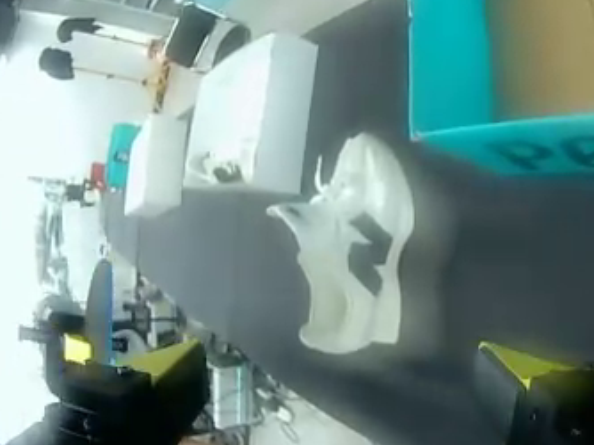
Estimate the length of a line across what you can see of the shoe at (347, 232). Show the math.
Physical size ≈ 22.2 cm
Opposite edges: (332, 173), (375, 340)
Size in the image = √((375 − 332)² + (340 − 173)²) = 172 px
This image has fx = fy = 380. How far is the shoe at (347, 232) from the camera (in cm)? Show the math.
Depth = focal length × physical size ÷ size in the image = 380 × 22.2 ÷ 172 = 49.0 cm
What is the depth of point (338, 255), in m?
0.432
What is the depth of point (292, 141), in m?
0.648
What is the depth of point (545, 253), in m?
0.345
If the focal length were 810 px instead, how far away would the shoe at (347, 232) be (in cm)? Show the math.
Depth = focal length × physical size ÷ size in the image = 810 × 22.2 ÷ 172 = 104.5 cm
